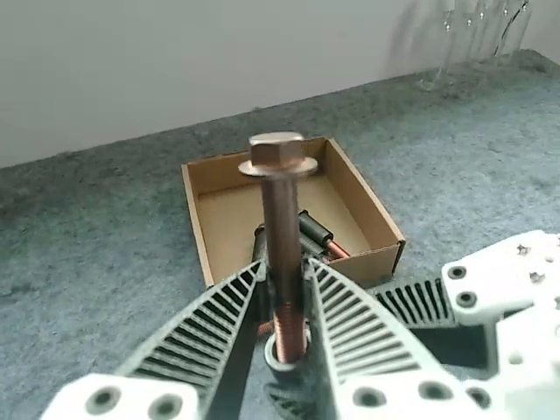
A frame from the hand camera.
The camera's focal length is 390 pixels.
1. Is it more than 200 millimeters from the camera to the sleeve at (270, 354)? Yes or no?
no
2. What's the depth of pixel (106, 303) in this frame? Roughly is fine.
308 millimeters
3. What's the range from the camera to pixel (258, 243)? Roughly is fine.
325 millimeters
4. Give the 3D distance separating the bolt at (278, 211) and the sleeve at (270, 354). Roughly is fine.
57 millimeters
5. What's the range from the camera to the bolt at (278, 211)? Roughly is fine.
105 millimeters
